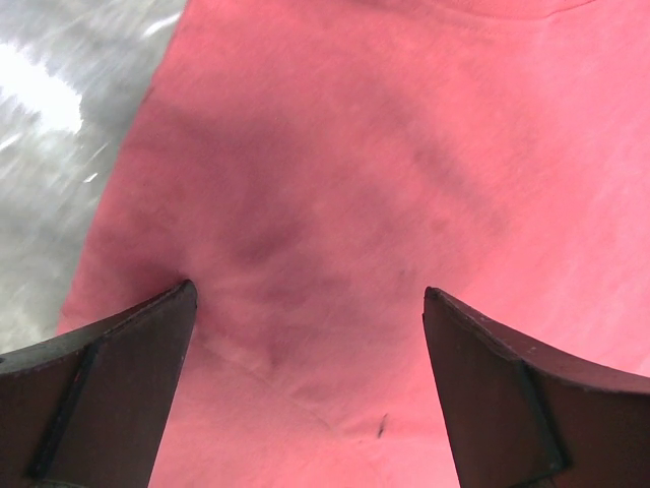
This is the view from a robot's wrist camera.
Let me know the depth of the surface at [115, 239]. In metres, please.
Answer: 0.138
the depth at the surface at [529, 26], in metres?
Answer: 0.142
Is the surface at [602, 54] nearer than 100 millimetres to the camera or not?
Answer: no
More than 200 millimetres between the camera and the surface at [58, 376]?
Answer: no
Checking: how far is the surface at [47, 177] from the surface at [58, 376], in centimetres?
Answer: 7.7
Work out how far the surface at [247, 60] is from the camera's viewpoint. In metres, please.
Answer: 0.124
